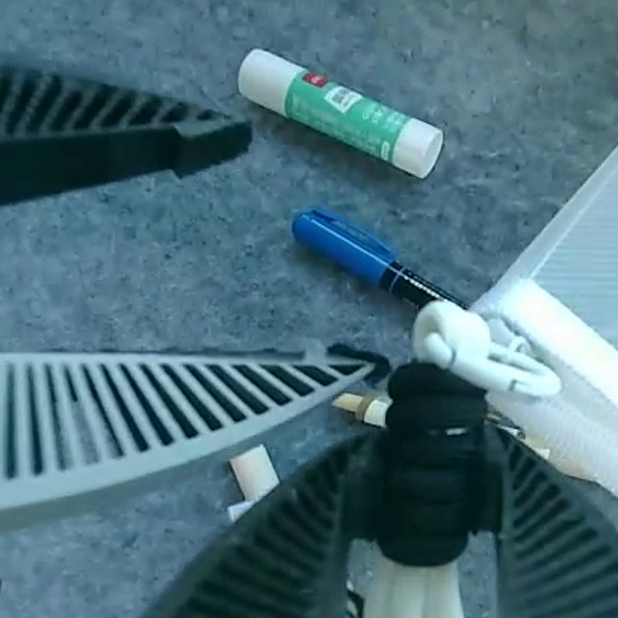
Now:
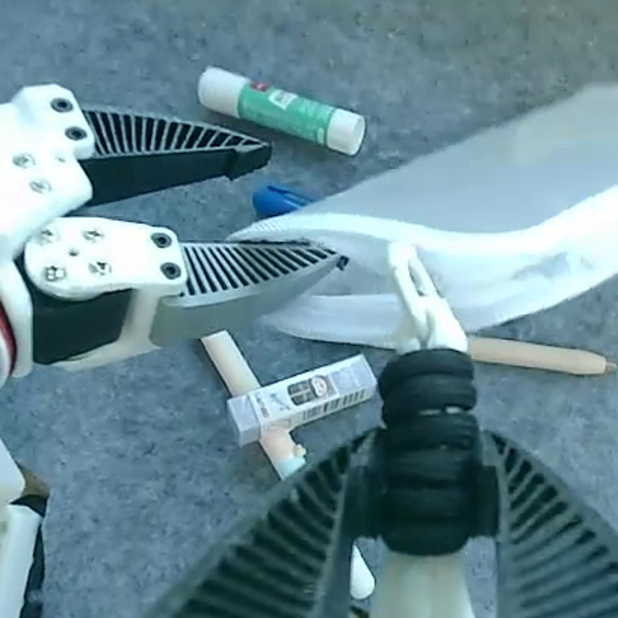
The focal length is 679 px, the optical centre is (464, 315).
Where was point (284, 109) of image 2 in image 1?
[344, 113]
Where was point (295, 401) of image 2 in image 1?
hidden
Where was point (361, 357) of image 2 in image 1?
hidden
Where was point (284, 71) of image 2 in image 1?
[347, 61]
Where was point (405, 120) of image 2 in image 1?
[493, 138]
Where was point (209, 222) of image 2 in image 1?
[235, 248]
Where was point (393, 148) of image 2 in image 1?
[475, 174]
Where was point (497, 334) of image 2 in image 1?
hidden
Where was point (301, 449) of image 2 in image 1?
hidden
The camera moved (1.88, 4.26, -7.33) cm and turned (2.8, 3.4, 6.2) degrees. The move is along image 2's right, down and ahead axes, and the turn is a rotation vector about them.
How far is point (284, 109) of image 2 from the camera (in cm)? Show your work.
Same point in image 1: (344, 113)
Lens distortion: small
With the camera's turn undone = (344, 113) rotated by (-2.8, -3.4, -6.2) degrees = (284, 162)
Parallax in y = 162 - 109 = 53 px
Pixels from centre = 162 - 315 = -153 px
Depth = (focal length × move down - pixels from centre × move ahead) / parallax = (679 × 4.26 - (-153) × (-7.33)) / 53 = (2892.54 - 1121.49) / 53 = 1771.05 / 53 = 33.4 cm
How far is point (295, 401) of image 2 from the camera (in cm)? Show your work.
Same point in image 1: hidden, so can't triangulate
Depth by eye ≈ 27.8 cm
